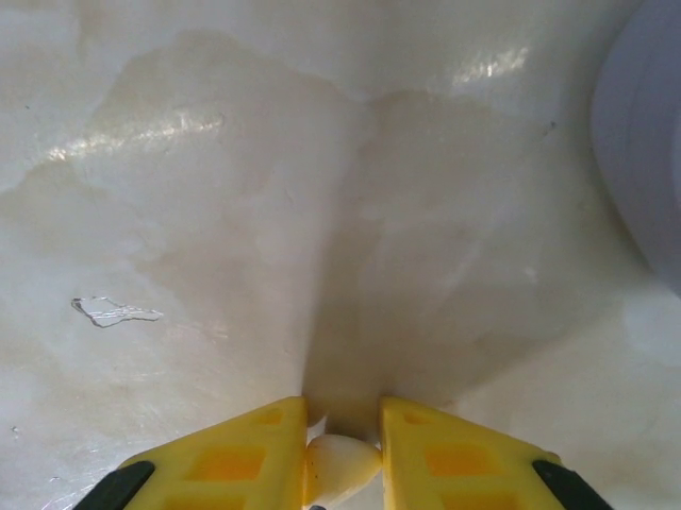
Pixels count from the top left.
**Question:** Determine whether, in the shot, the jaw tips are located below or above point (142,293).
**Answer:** below

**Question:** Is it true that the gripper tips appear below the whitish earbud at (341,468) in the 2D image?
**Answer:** no

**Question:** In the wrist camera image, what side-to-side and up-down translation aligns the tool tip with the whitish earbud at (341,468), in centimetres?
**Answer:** left: 0.1; down: 0.4

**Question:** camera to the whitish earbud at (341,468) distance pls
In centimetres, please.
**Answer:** 8.6

